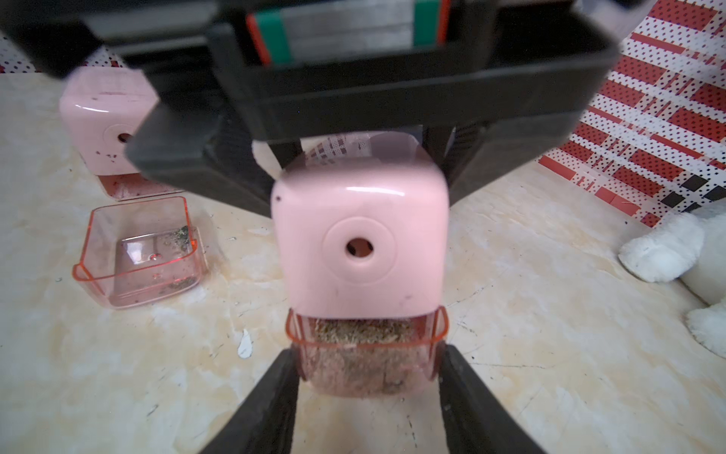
[request] Shift the hand to face the pink pencil sharpener @ <361, 196>: how much over and up or down (centimetres)? Digits only. Positive means right and up.
[reply] (-0.2, 6.4)
[request] In this picture, how far from the camera is the pink pencil sharpener @ <361, 196> (centimetres)? Digits only.
[reply] 6.7
